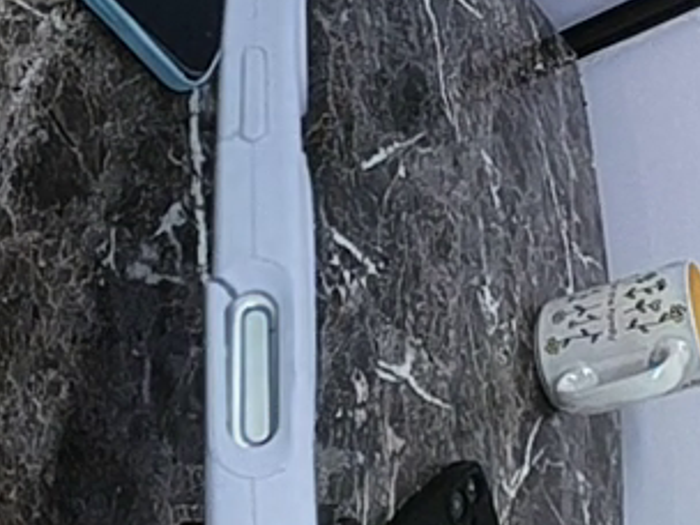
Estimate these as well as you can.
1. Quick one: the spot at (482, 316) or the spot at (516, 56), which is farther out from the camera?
the spot at (516, 56)
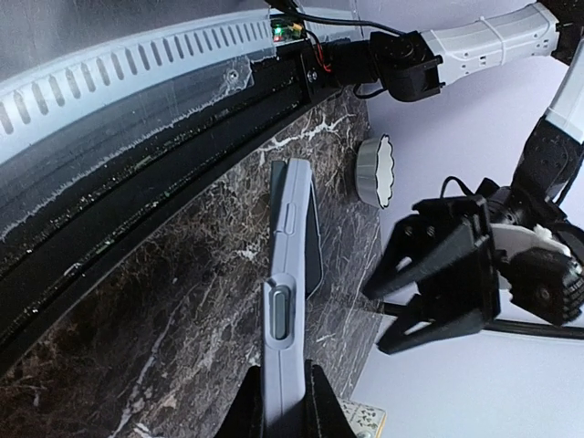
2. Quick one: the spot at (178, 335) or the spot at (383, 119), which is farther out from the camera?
the spot at (383, 119)
